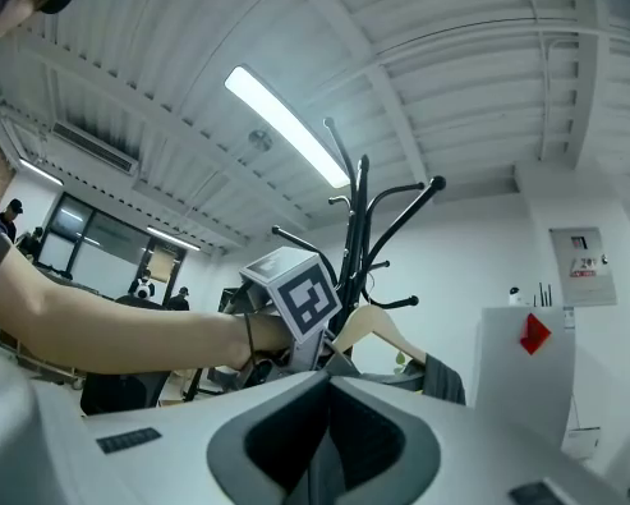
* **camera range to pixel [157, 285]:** 12.5 ft
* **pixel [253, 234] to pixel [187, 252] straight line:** 6.7 ft
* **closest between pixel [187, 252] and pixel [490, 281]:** pixel [490, 281]
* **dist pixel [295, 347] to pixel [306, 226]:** 8.7 ft
